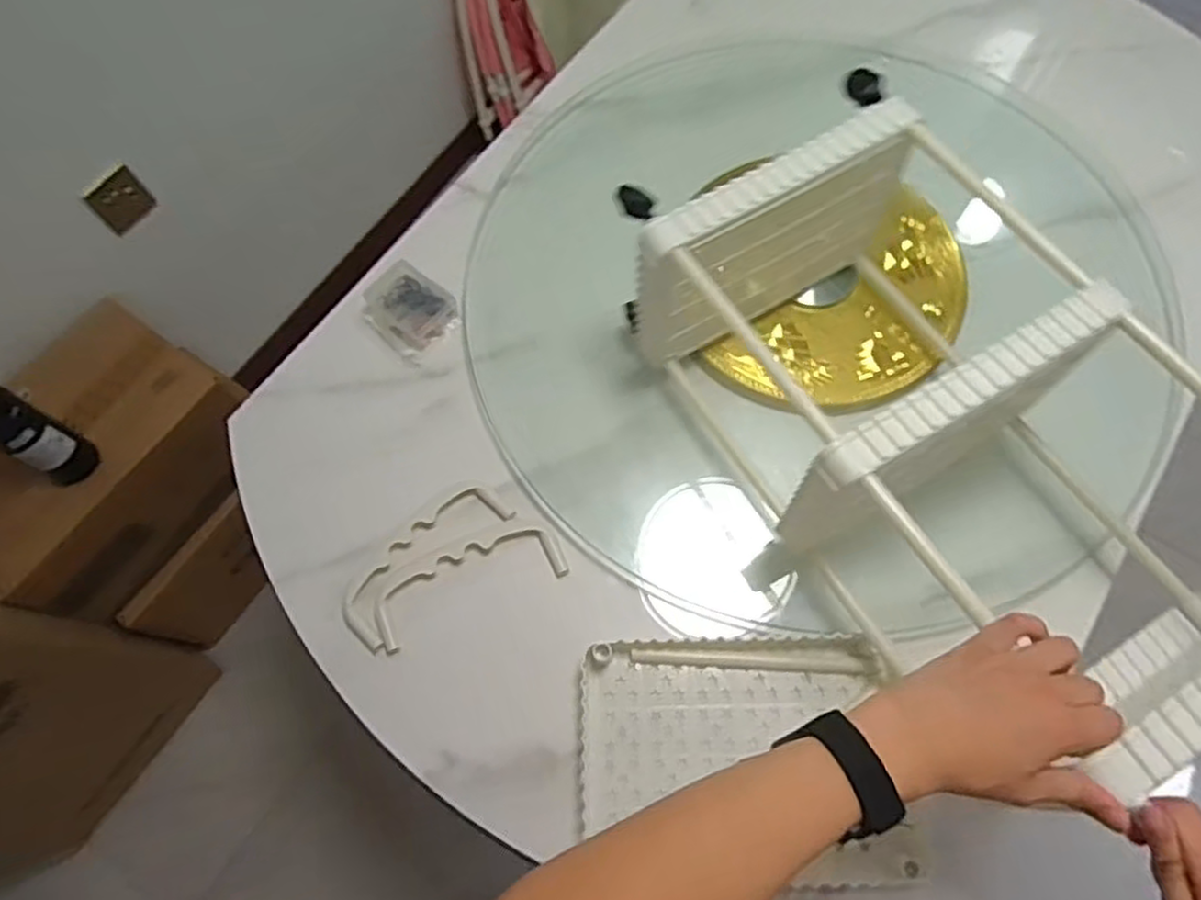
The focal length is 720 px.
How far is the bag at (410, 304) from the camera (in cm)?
81.5
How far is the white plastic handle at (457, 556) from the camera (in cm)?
70.3
